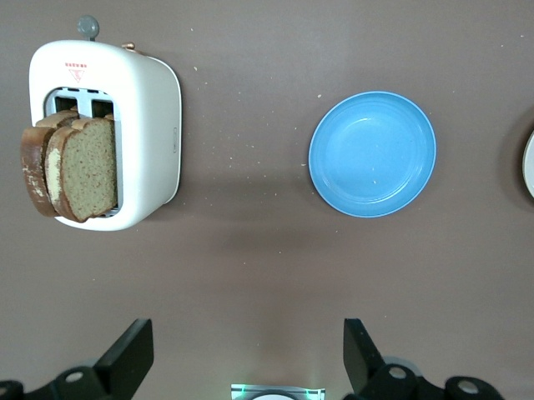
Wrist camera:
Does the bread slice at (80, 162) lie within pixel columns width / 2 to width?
no
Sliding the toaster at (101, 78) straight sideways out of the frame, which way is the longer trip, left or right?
right
